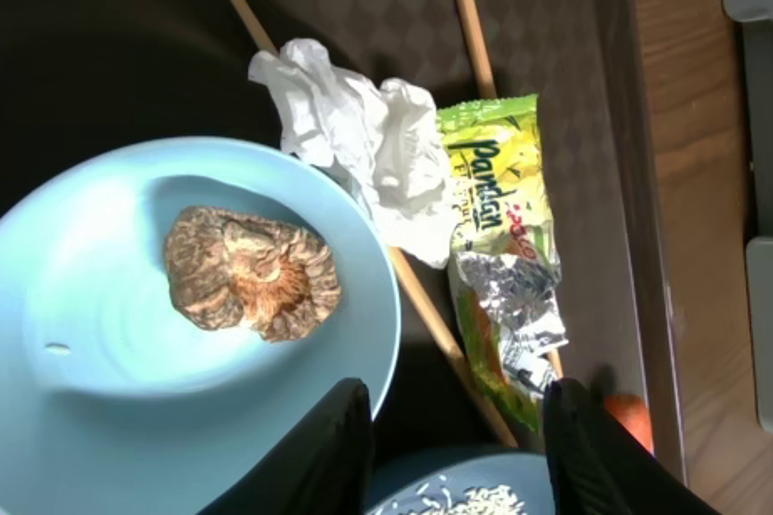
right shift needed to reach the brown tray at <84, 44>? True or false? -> False.
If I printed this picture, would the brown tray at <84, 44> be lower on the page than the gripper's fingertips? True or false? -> False.
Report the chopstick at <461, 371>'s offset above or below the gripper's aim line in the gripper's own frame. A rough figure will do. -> Down: 0.11 meters.
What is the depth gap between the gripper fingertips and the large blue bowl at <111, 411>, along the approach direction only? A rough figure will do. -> Approximately 0.06 meters.
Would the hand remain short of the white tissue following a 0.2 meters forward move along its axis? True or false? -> False.
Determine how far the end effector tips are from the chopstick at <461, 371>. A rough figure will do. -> Approximately 0.17 meters.
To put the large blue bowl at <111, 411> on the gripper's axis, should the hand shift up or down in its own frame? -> Down.
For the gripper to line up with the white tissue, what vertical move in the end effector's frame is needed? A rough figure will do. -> Up: 0.02 meters.
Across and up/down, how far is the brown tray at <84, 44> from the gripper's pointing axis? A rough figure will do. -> Left: 0.12 meters; up: 0.04 meters.
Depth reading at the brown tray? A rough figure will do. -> Approximately 0.17 meters.
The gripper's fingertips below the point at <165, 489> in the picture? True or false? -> False.
